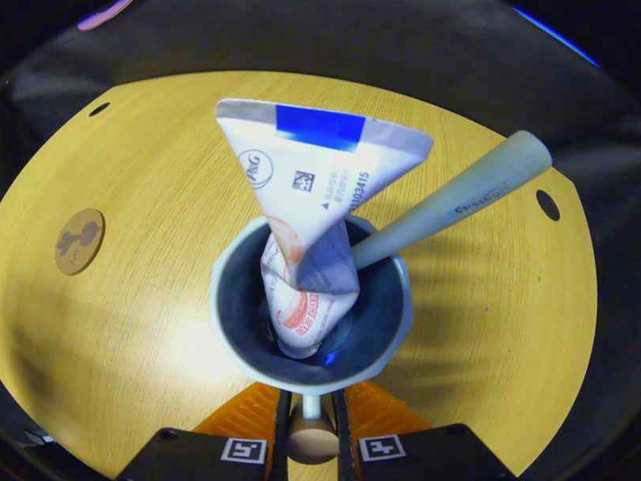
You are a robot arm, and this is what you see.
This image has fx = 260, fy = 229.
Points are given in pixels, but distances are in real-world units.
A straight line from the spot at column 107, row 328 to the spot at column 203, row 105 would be 34.5 centimeters long.
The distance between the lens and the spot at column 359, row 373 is 8.1 centimeters.
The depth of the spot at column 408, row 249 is 21.5 centimeters.
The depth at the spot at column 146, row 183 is 22.5 centimeters.
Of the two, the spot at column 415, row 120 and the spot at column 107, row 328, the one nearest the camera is the spot at column 107, row 328.
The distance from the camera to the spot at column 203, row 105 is 29.4 centimeters.
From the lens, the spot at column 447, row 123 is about 31.4 centimeters away.
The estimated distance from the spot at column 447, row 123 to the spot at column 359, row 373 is 39.3 centimeters.
